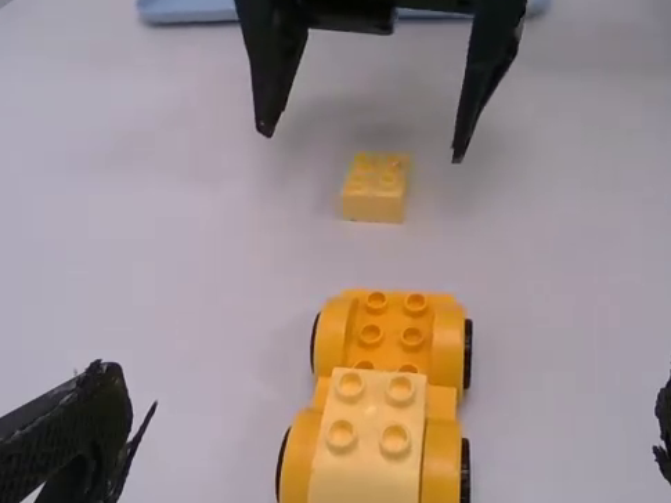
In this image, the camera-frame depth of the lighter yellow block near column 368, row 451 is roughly 16 centimetres.
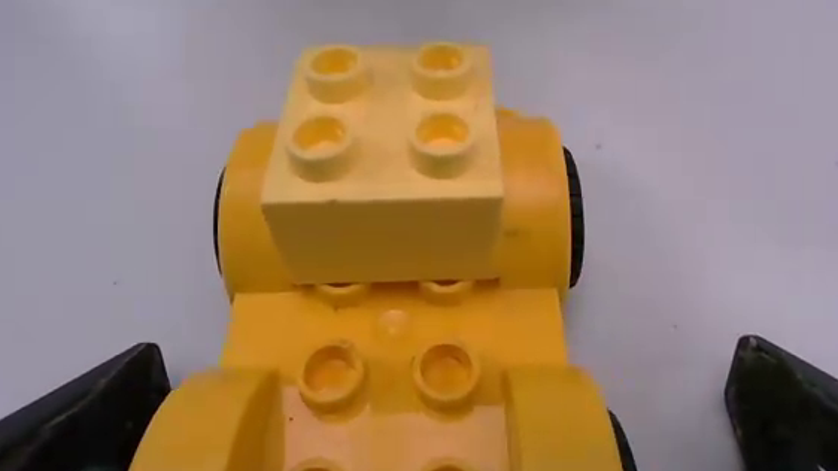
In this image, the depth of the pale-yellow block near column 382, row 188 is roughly 8 centimetres.
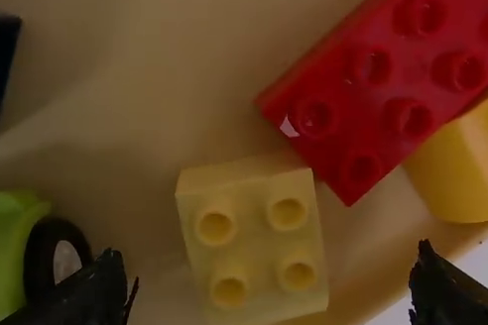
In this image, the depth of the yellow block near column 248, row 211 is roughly 9 centimetres.
